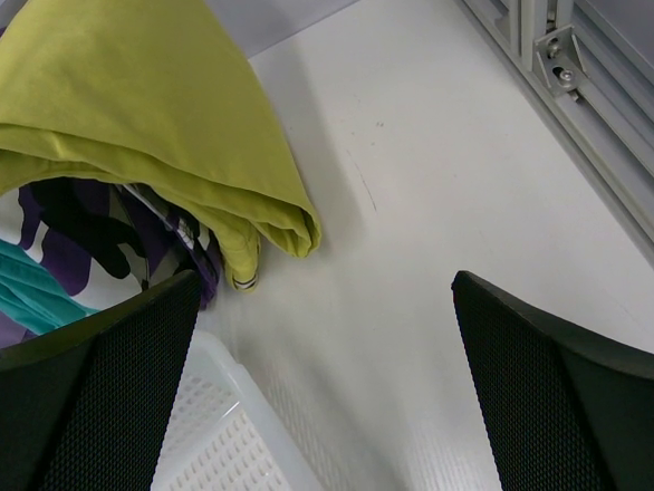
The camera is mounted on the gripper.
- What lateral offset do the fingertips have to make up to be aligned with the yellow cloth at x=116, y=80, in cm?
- Looks like 12 cm left.
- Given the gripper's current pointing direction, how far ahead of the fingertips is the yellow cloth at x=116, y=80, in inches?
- 5 in forward.
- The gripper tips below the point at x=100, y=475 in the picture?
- No.
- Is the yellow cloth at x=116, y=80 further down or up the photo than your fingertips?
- In the photo, the yellow cloth at x=116, y=80 appears further up.
